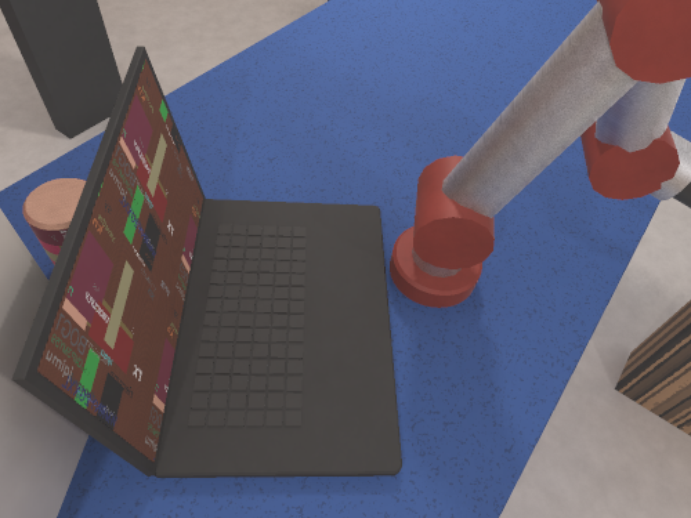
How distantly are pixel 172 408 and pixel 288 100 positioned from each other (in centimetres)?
53.4

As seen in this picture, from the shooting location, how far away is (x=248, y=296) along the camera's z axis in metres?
0.607

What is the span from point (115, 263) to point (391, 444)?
31.0 centimetres

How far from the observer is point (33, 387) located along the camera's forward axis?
12.58 inches

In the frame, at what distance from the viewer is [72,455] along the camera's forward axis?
0.481 metres

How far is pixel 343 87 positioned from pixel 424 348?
1.635 feet

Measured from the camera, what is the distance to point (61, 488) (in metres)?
0.467

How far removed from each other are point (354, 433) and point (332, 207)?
12.07 inches

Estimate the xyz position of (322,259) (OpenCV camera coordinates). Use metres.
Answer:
(-0.028, 0.000, 0.649)

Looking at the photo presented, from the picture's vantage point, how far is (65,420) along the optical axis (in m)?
0.461

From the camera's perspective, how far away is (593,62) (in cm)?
39.3

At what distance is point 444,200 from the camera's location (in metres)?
0.534

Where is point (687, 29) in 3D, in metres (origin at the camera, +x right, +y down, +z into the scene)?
(0.227, -0.152, 0.346)

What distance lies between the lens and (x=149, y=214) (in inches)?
20.02
